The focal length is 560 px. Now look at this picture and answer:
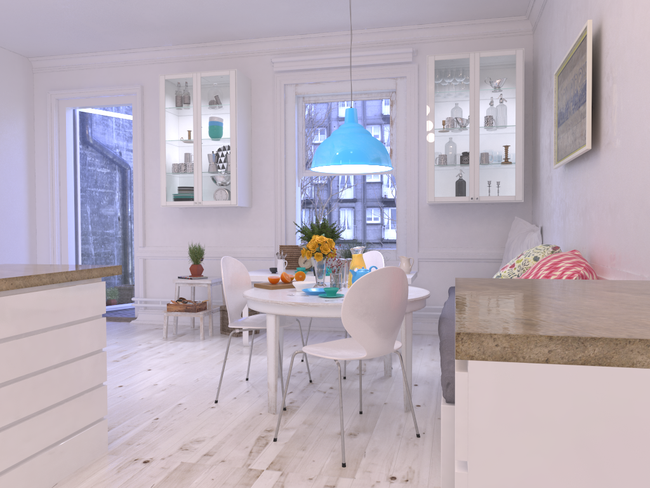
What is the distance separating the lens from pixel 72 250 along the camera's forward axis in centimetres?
645

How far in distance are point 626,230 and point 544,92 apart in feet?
8.14

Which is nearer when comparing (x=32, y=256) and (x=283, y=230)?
(x=283, y=230)

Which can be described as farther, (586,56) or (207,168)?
(207,168)

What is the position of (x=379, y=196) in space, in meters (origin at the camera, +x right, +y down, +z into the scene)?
(0.85, -0.74, 8.87)

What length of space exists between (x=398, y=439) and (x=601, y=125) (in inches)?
71.6

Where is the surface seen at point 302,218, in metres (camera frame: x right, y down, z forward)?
(-0.37, -0.42, 9.16)

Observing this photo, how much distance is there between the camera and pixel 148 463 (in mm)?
2439

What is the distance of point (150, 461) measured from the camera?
2.46 metres

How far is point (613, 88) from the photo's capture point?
2546 mm

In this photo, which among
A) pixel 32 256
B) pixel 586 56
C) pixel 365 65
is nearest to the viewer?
pixel 586 56

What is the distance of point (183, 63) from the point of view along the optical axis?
5942mm

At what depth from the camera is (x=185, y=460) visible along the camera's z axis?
8.10 feet

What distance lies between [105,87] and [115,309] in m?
2.67

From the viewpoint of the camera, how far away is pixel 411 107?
5418 mm

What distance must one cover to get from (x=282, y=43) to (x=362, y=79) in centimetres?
89

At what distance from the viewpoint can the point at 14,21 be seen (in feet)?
17.0

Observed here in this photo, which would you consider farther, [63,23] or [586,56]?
[63,23]

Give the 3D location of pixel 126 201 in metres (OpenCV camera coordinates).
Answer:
(-2.49, -0.54, 7.05)

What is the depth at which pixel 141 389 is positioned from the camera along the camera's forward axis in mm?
3559

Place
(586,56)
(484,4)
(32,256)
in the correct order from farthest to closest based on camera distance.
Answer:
(32,256) → (484,4) → (586,56)

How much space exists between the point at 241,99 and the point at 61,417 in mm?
3885

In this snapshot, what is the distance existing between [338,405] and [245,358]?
1.39m
